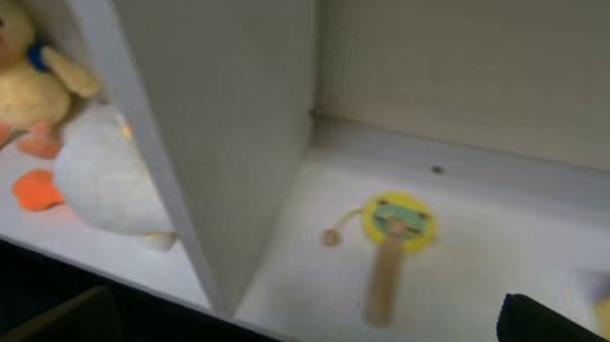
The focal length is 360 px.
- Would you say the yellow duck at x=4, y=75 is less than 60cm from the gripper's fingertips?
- Yes
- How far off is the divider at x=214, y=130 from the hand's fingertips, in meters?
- Looks like 0.074m.
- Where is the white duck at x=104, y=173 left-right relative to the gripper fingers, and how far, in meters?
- Maybe 0.111m left.
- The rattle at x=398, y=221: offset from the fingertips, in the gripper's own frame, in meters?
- Move 0.075m right, 0.065m down and 0.144m forward.
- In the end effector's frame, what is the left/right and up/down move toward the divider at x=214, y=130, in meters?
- Move 0.029m left and 0.031m up.
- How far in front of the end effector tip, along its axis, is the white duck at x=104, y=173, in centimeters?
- About 12.0cm along the axis.
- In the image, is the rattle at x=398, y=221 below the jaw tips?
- No.
